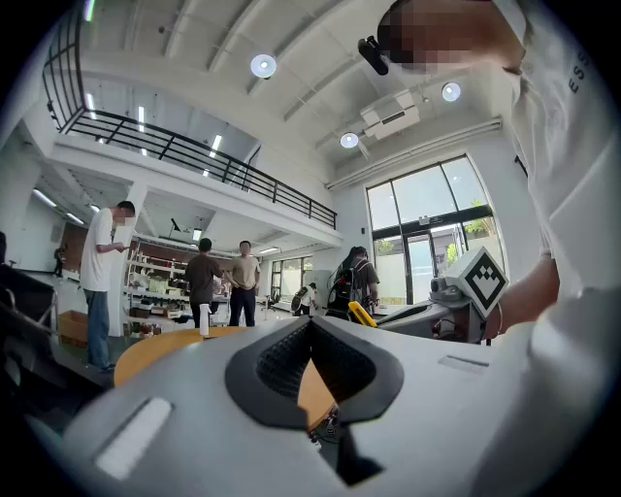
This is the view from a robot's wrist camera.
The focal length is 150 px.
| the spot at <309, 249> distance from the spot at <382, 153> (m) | 4.43 |
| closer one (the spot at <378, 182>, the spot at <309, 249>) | spot at <378, 182> |
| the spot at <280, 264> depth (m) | 6.81 |
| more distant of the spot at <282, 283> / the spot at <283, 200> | spot at <282, 283> |
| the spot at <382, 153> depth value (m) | 4.00 |
